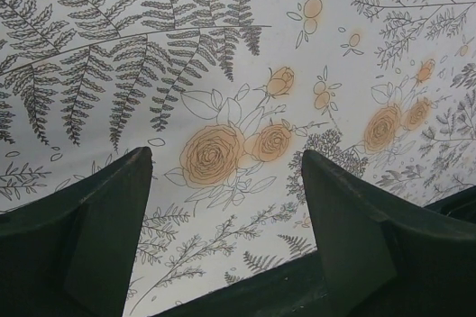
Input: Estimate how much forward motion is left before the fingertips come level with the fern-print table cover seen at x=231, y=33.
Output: around 60 mm
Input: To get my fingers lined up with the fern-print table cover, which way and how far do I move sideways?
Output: 2 mm to the right
